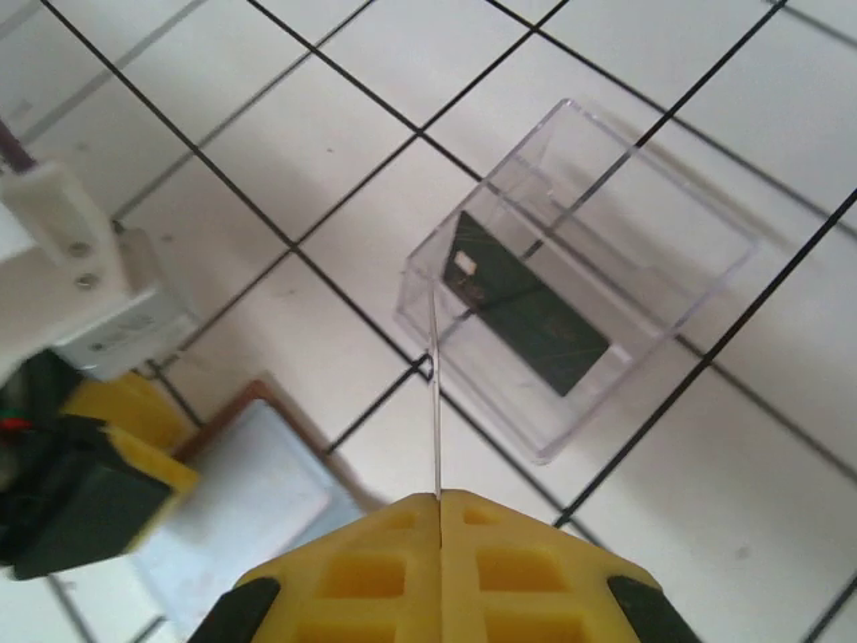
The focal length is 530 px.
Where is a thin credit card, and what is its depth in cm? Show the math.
Location: (492, 281)
Edges: (452, 247), (587, 371)
Size in pixels = √((587 - 452)² + (371 - 247)²) = 183 px
True size ≈ 8.3 cm
Distance from the camera = focal length × true size / size in pixels = 530 × 8.3 / 183 = 24.0 cm
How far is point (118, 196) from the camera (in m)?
0.325
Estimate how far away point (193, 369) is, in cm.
28.4
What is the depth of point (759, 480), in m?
0.234
